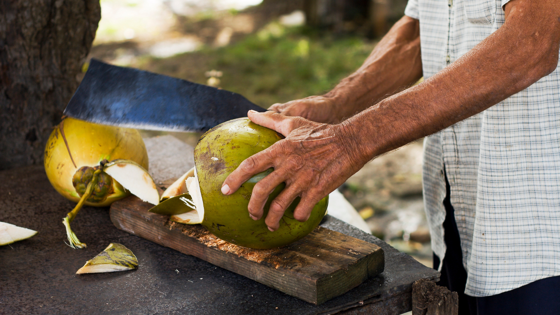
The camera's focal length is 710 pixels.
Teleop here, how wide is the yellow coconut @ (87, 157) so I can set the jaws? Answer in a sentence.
Width-wise, the yellow coconut @ (87, 157) comes in at 16.9 centimeters.

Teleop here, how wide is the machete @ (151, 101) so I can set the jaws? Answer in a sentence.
Width-wise, the machete @ (151, 101) comes in at 9.0 centimeters.

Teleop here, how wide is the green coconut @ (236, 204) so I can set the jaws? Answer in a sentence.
Width-wise, the green coconut @ (236, 204) comes in at 18.6 centimeters.

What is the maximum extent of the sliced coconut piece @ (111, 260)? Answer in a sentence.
Judging from the image, the sliced coconut piece @ (111, 260) is about 9.0 centimeters long.

